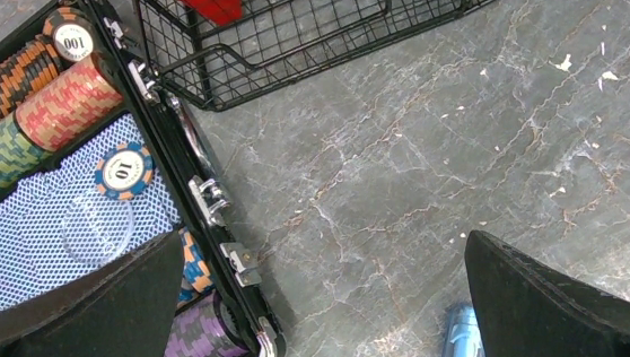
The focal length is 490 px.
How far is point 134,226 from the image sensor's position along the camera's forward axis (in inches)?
12.33

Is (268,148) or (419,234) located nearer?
(419,234)

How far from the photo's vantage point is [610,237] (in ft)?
0.850

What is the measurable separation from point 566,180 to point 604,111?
0.046m

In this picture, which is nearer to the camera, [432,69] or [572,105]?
[572,105]

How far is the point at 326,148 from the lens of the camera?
1.036 ft

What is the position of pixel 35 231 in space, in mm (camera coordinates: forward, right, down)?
(332, -187, 35)

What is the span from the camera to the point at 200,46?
1.175 feet

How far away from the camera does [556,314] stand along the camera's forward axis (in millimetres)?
89

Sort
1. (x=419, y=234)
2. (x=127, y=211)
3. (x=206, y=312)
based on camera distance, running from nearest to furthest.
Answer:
(x=206, y=312)
(x=419, y=234)
(x=127, y=211)

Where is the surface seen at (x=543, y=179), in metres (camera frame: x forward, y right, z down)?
(0.275, 0.131, 0.000)

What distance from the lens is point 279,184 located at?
320 mm

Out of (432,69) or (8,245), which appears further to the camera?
(8,245)

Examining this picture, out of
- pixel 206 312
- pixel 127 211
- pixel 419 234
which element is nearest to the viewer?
pixel 206 312

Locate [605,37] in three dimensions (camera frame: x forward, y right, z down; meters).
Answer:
(0.280, 0.171, -0.082)

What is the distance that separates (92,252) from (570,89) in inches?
12.23

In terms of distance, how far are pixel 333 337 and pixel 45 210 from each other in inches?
8.27

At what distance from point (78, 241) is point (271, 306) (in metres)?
0.133

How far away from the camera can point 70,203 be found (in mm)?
328

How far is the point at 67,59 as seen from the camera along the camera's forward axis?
36.1cm

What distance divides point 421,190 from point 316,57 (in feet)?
0.376

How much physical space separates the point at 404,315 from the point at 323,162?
107 millimetres

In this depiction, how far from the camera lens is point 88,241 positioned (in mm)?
317
